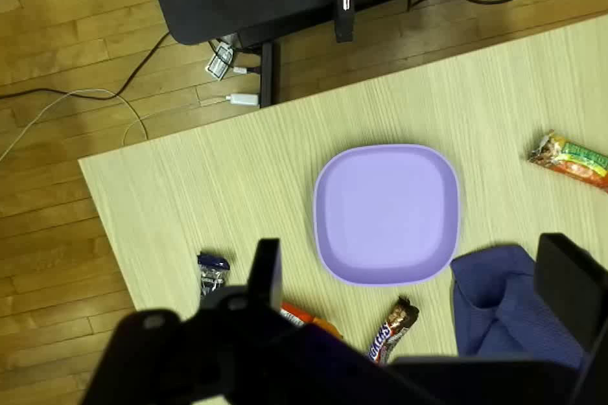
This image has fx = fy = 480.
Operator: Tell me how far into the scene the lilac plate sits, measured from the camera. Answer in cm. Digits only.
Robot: 62.3
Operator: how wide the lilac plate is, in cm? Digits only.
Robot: 18.5
